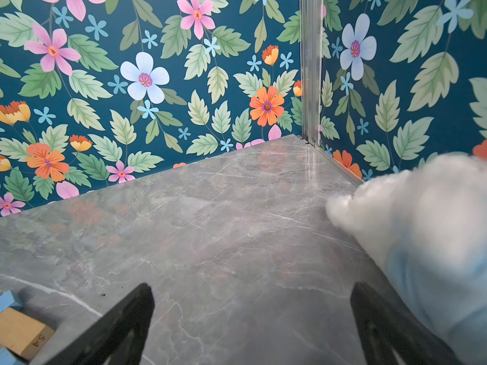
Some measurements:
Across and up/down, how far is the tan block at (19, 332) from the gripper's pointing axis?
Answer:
Left 239 mm; down 142 mm.
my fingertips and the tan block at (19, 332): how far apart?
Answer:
Roughly 285 mm.
